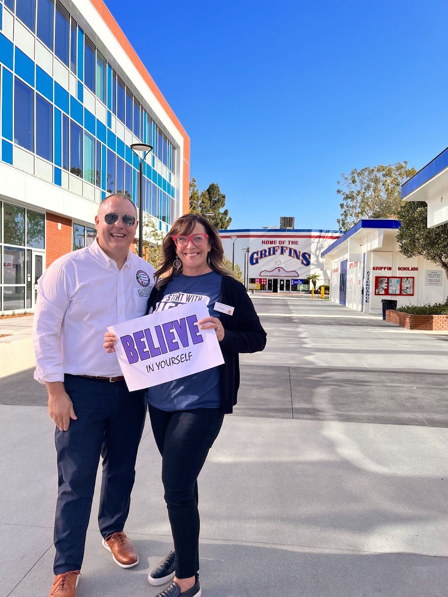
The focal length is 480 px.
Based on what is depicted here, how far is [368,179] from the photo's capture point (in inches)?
2482

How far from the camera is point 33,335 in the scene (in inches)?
91.7

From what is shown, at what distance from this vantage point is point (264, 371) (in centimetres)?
825

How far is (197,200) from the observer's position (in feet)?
230

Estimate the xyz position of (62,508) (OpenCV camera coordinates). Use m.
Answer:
(-0.79, 1.03, 2.35)

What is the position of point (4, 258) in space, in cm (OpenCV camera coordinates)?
(-703, -128, 1548)

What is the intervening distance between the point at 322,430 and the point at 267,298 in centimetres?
4284

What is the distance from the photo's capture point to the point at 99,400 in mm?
2401

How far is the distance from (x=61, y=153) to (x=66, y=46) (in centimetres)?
410

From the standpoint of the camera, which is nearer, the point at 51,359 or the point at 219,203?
the point at 51,359

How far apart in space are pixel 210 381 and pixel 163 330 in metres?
0.35

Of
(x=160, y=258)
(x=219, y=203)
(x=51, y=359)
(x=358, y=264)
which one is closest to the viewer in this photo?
(x=51, y=359)

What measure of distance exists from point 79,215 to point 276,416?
1607cm

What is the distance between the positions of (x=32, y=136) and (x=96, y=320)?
50.9 ft

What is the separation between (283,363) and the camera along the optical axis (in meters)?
9.06

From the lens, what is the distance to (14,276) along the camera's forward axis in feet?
53.2

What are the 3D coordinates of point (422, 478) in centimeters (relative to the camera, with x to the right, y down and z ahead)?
(155, 141, 378)

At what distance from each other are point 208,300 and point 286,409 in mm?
3739

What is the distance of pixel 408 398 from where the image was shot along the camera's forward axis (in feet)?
21.0

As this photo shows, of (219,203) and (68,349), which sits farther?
(219,203)

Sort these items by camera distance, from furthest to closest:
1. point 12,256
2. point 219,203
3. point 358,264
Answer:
point 219,203 > point 358,264 > point 12,256

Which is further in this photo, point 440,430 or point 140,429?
point 440,430

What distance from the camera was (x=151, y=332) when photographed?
242 cm
